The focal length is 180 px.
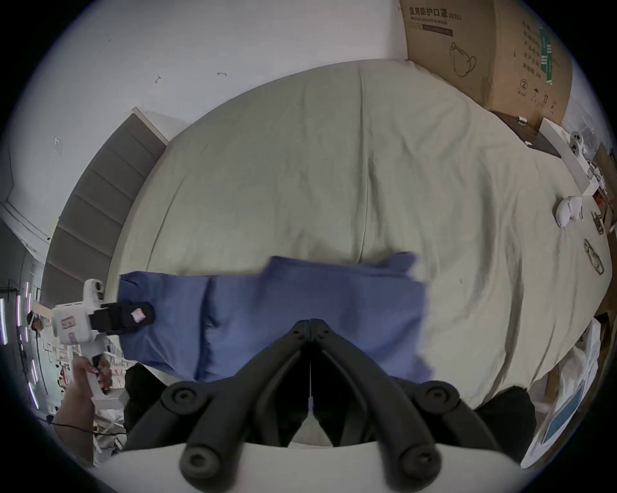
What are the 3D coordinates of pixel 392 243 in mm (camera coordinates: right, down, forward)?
(97, -4, 195)

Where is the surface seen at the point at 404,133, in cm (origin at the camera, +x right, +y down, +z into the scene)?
(17.3, -20.4, 25.7)

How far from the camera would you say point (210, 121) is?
2.055ft

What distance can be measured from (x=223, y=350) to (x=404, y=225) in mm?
278

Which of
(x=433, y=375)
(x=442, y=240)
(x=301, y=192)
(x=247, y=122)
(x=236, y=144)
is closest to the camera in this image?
(x=433, y=375)

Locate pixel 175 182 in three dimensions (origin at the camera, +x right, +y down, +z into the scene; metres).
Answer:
(-0.423, -0.206, 0.456)

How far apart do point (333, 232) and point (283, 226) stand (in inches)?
2.84

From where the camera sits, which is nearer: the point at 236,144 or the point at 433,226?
the point at 433,226

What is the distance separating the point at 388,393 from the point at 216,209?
35.7 centimetres

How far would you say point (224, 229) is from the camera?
0.936ft

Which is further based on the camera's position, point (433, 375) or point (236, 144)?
point (236, 144)

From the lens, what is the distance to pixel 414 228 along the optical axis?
194 mm

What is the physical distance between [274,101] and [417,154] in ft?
1.620

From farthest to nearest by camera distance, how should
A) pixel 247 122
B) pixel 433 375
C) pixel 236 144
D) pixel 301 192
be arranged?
pixel 247 122, pixel 236 144, pixel 301 192, pixel 433 375

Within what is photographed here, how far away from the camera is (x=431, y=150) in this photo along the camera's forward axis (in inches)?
8.98

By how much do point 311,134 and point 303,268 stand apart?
277mm

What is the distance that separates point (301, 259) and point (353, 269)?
6.6cm

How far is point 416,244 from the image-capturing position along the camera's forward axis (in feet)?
0.611

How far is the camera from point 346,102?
1.138 ft

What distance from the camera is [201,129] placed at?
621mm

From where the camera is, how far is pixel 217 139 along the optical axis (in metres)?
0.470

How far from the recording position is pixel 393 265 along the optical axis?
180 mm

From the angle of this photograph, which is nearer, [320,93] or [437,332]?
[437,332]
